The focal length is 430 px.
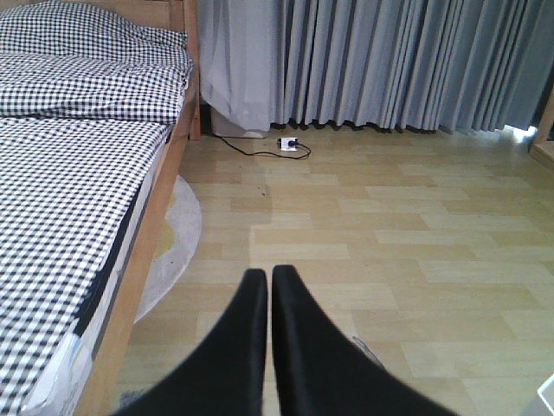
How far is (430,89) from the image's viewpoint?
2636 mm

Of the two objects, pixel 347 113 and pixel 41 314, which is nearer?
pixel 41 314

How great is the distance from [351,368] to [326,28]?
2.573 metres

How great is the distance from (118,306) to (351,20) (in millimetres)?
2117

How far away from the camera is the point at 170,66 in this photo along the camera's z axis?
188.4 cm

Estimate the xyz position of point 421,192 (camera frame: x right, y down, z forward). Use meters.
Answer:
(0.750, 0.013, 2.106)

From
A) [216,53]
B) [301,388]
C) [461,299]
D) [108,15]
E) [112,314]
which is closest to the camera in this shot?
[301,388]

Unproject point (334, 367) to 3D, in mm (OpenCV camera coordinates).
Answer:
(11, 29, 71)

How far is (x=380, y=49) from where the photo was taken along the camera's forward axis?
2521mm

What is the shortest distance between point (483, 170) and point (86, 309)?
2230mm

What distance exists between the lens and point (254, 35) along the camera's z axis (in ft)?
7.602

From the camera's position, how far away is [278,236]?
172.5 cm

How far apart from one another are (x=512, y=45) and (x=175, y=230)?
2.209 metres

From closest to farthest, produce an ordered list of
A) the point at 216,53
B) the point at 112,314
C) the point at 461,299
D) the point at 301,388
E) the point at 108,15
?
1. the point at 301,388
2. the point at 112,314
3. the point at 461,299
4. the point at 108,15
5. the point at 216,53

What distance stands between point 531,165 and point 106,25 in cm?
236.4

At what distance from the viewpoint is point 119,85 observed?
1437 millimetres

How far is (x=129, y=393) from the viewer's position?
43.19 inches

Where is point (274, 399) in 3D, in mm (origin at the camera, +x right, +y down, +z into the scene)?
(16, 537, 1108)

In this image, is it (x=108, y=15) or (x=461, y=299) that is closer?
(x=461, y=299)

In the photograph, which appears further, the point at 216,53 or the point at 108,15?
the point at 216,53

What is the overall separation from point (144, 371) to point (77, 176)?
0.545 meters

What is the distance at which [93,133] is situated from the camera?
128.7 cm

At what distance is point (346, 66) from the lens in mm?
2540
